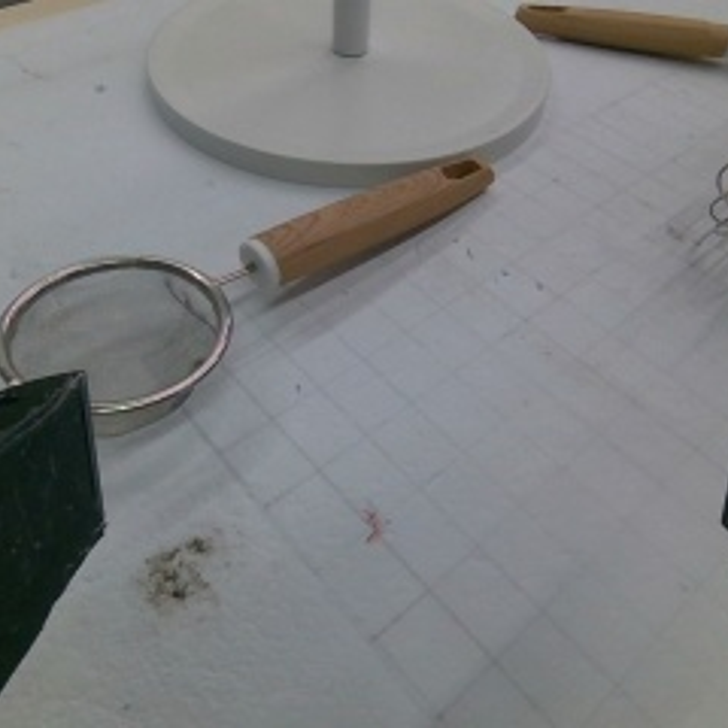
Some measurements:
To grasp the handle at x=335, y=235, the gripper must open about 19 mm.
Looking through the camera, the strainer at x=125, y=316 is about 234 mm away.
